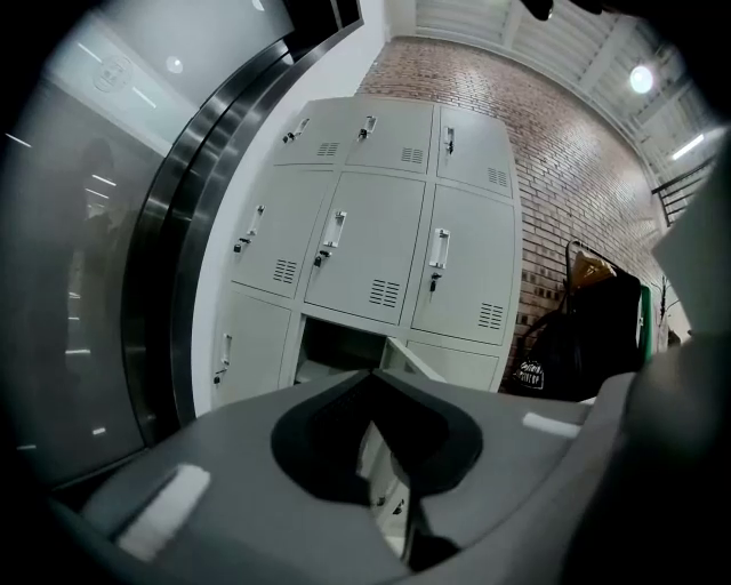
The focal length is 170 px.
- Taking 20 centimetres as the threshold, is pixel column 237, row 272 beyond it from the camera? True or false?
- True
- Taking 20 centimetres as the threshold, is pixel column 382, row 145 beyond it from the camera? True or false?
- True
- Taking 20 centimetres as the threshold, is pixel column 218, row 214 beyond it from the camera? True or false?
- True
